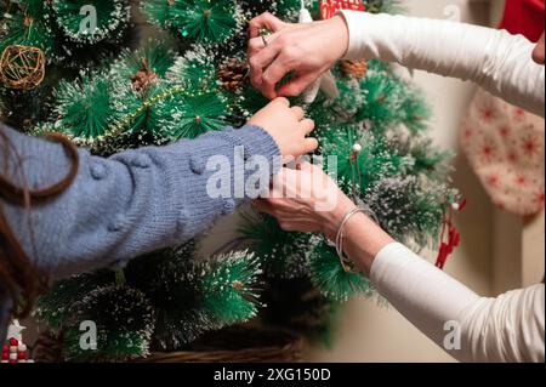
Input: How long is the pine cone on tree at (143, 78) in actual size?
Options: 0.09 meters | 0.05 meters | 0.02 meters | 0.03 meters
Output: 0.05 meters
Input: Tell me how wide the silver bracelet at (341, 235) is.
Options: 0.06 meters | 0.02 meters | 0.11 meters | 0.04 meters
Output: 0.06 meters
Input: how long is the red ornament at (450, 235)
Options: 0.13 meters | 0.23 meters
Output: 0.13 meters
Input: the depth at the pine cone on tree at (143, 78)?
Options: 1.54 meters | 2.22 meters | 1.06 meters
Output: 1.54 meters
